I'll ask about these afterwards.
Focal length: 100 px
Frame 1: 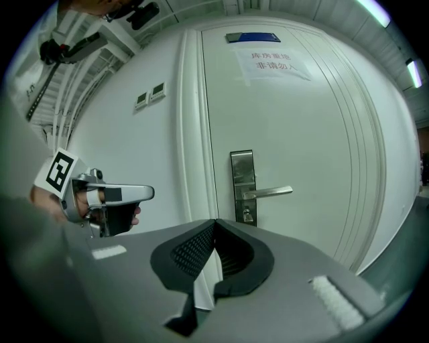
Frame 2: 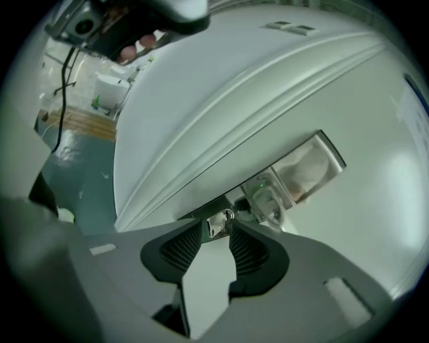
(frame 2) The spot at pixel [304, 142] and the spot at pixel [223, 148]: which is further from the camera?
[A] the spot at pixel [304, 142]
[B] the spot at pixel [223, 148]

[B]

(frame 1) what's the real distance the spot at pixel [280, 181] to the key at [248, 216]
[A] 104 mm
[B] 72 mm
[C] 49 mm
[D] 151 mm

[D]

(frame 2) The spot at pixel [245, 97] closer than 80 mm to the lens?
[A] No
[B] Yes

[A]

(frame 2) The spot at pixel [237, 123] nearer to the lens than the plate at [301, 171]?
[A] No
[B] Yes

[A]

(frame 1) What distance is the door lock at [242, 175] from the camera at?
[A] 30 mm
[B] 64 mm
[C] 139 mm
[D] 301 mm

[D]

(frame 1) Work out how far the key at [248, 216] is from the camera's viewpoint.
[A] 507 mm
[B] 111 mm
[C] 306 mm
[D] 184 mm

[C]

